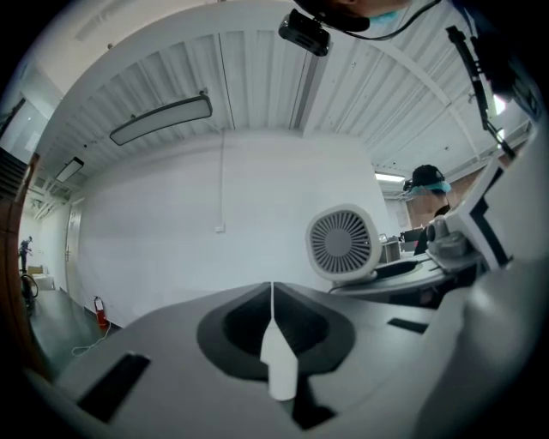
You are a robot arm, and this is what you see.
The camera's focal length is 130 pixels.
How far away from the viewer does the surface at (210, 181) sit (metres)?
Seen from the camera, the surface at (210, 181) lies at a depth of 1.259 metres.

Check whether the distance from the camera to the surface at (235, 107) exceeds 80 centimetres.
yes

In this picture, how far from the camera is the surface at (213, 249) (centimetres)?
Looking through the camera, the surface at (213, 249) is about 110.5 centimetres away.

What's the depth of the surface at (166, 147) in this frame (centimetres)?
The camera is separated from the surface at (166, 147) by 132.2 centimetres.

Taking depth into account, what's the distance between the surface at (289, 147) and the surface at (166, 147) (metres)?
A string stretched from the surface at (289, 147) to the surface at (166, 147) would measure 1.654 metres.

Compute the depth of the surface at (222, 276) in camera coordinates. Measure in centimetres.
The camera is separated from the surface at (222, 276) by 105.8 centimetres.

